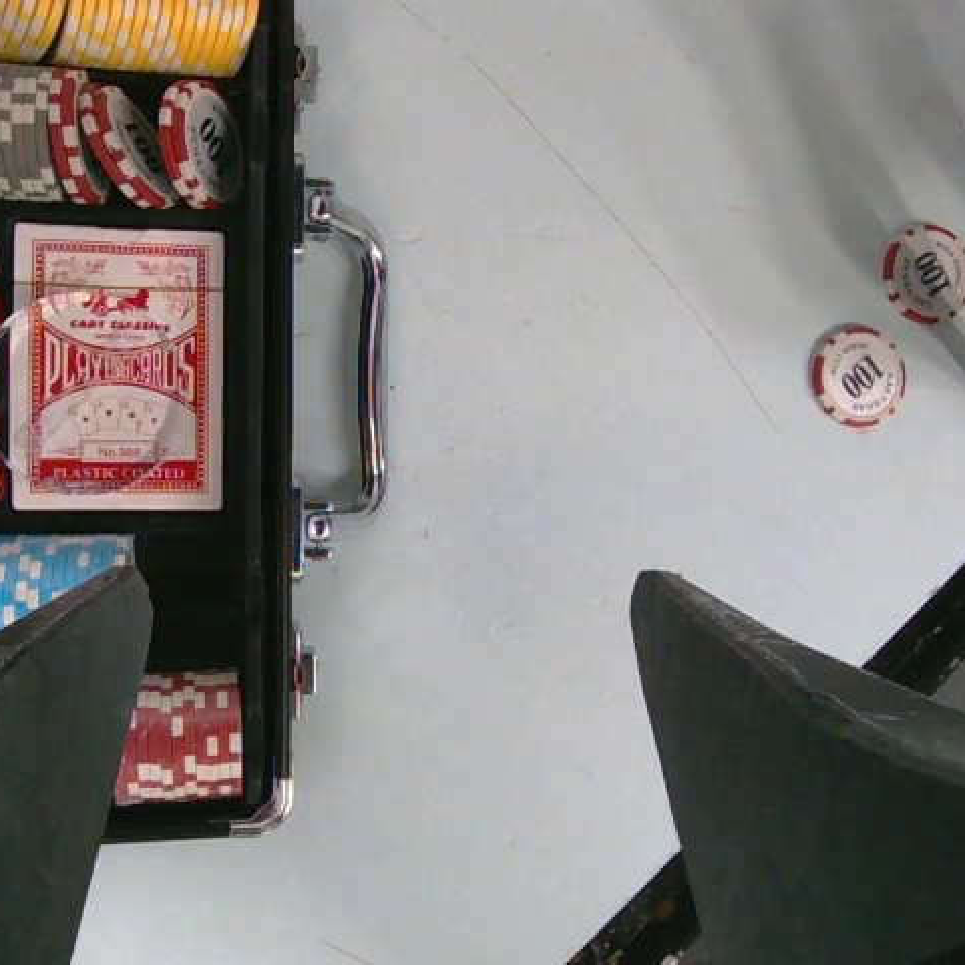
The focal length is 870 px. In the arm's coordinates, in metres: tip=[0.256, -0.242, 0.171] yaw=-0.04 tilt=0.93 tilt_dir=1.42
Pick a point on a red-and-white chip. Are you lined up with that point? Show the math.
Red-and-white chip: pixel (855, 366)
Going straight down, the gripper lands at: (324, 554)
Offset right in the picture ≈ 0.213 m
Offset up in the picture ≈ 0.073 m
Picture right, in the arm's axes = (cos(yaw), sin(yaw)) = (cos(-0.04), sin(-0.04)) = (0.999, -0.040)
Picture up, in the arm's axes = (-sin(yaw), cos(yaw)) = (0.040, 0.999)
Move = offset right × picture right + offset up × picture up = 0.213 × (0.999, -0.040) + 0.073 × (0.040, 0.999) = (0.216, 0.064) m
New position = tip + move = (0.256, -0.242) + (0.216, 0.064) = (0.472, -0.178) m
Distance to move = √(0.216² + 0.064²) = 0.225 m
Lined up (within 0.02 m)? 0.225 ≥ 0.02, so no
